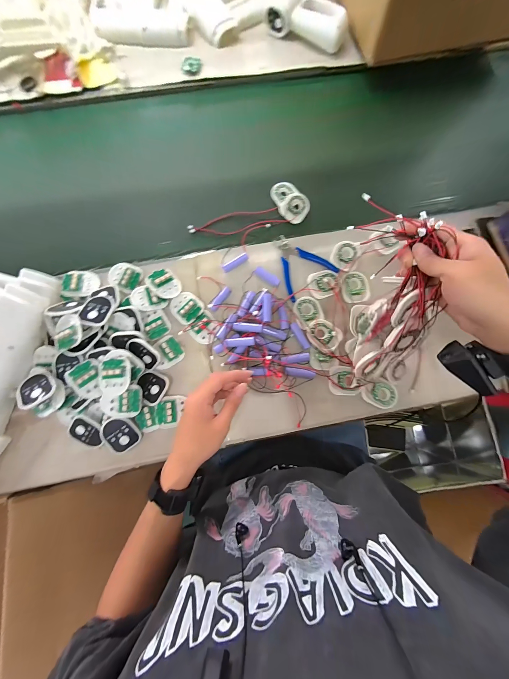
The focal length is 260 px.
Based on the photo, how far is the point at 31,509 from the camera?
1.412 ft

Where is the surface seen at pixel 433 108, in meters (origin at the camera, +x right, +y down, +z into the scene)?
(0.401, -0.518, 0.591)

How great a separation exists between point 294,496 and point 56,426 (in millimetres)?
379

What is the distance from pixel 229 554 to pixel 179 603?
0.081m

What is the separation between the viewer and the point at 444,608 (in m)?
0.192

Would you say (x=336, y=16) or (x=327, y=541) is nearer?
(x=327, y=541)

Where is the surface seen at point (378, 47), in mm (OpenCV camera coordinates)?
(247, -583, 528)

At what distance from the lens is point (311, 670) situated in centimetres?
17.3

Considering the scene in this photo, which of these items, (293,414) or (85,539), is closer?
(293,414)

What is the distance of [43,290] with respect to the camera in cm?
44.8

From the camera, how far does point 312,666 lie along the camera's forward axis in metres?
0.175

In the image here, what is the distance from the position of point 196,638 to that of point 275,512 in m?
0.162

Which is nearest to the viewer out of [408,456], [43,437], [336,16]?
[43,437]

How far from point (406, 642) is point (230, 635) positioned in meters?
0.124

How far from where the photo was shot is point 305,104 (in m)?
0.622

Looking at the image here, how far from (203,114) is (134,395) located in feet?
2.217

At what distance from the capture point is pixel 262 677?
0.174 m

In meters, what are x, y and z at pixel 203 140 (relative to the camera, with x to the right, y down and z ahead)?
(-0.132, -0.515, 0.685)

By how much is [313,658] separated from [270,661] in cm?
3.0

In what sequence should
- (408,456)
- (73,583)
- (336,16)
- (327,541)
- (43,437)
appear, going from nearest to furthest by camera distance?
(327,541)
(43,437)
(73,583)
(336,16)
(408,456)

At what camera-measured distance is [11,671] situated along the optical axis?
375 millimetres

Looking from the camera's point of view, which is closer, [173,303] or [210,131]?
[173,303]

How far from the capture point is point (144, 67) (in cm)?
57.1
